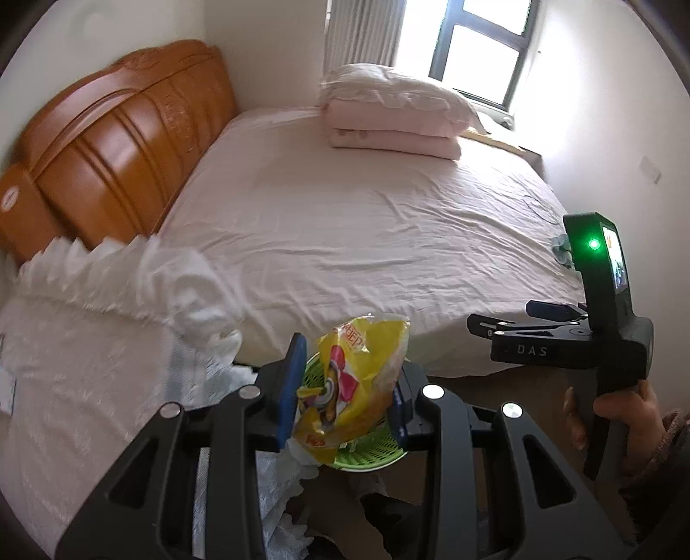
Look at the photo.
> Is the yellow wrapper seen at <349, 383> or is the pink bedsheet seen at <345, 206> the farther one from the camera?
pink bedsheet
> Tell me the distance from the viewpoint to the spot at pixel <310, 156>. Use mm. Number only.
1006
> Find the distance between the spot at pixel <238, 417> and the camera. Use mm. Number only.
69
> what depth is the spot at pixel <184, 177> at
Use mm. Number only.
844
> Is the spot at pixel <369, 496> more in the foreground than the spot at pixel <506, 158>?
yes
